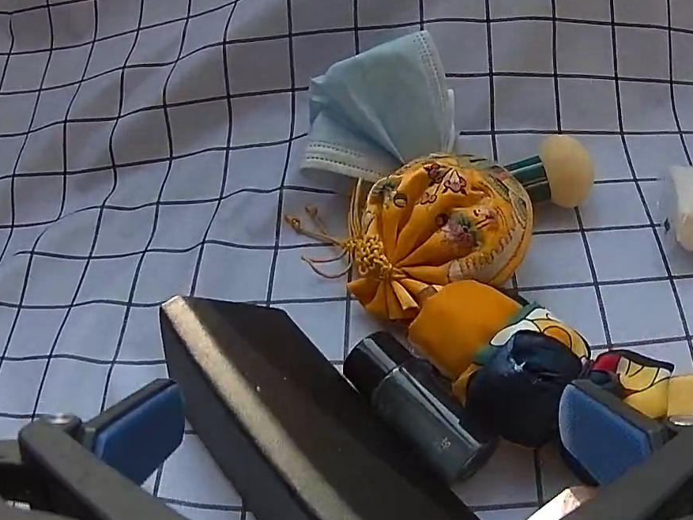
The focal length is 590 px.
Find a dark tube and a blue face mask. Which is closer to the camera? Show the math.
Dark tube: at (418, 404), depth ≈ 21.9 cm
Blue face mask: at (382, 107), depth ≈ 29.0 cm
Comparison: 21.9 < 29.0
Answer: dark tube
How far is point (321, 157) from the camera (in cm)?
29.3
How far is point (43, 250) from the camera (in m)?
0.318
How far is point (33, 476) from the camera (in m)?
0.080
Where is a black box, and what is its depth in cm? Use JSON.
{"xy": [276, 392], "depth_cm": 19.8}
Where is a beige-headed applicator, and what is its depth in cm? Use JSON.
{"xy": [560, 182], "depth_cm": 28.6}
